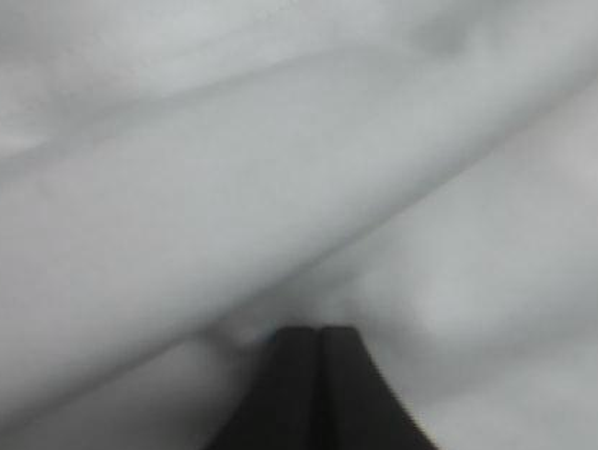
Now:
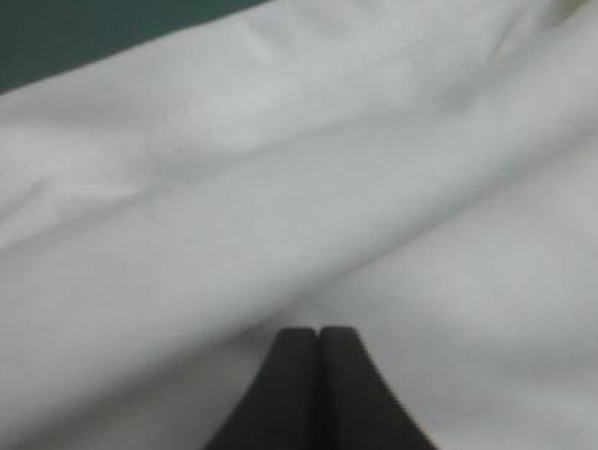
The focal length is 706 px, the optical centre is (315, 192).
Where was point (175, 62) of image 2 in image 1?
out of view
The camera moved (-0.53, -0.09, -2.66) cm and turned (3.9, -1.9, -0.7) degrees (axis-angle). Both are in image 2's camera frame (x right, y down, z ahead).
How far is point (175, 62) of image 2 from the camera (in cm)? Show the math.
Match in image 1: out of view, so can't triangulate
Depth by eye ~ 15.0 cm
